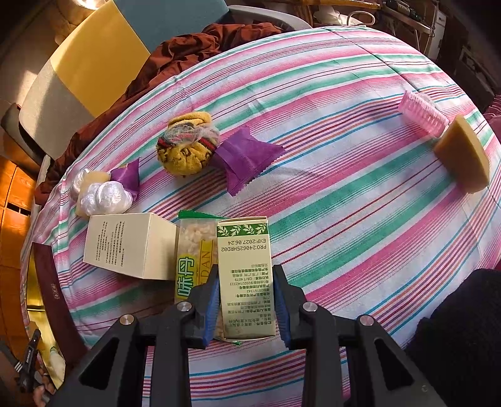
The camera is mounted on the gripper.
The estimated distance from the plain cream box @ column 131, row 247 to the crinkly purple sachet @ column 247, row 157 is 11.5cm.
Of the green-and-cream carton @ column 244, row 275 and the crinkly purple sachet @ column 247, row 157, the one sitting further away is the crinkly purple sachet.
As the crow flies, the snack bag @ column 193, row 250 to the green-and-cream carton @ column 244, row 275 is 5.8cm.
The green-and-cream carton @ column 244, row 275 is roughly 2.9cm across.
